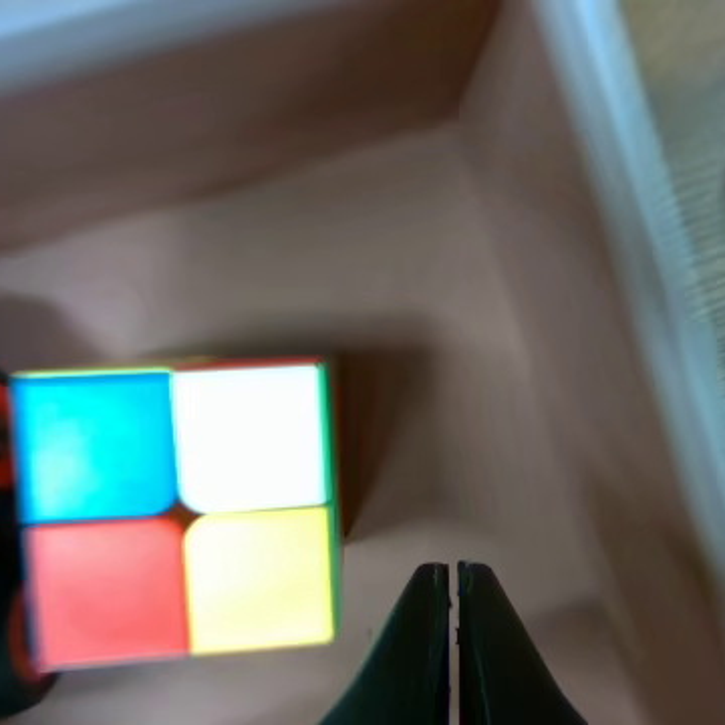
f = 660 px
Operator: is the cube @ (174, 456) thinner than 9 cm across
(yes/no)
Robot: Yes
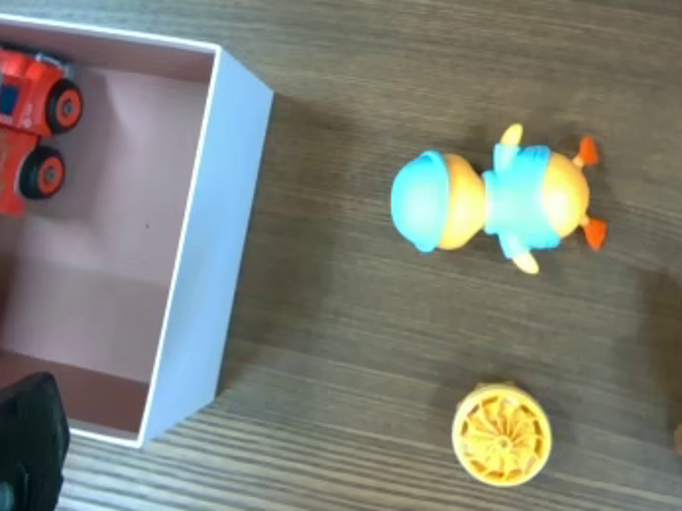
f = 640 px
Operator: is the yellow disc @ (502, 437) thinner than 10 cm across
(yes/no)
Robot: Yes
